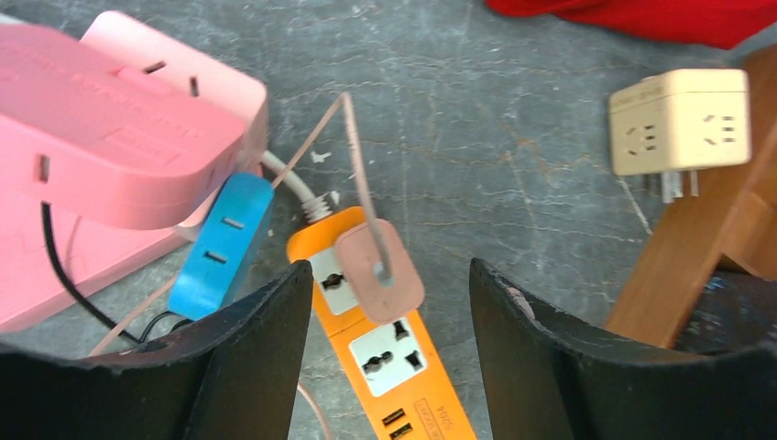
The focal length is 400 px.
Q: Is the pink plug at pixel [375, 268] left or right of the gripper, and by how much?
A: left by 0.6 centimeters
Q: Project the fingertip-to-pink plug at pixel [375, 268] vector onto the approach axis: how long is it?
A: 0.8 centimeters
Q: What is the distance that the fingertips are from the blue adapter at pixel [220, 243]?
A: 6.0 centimeters
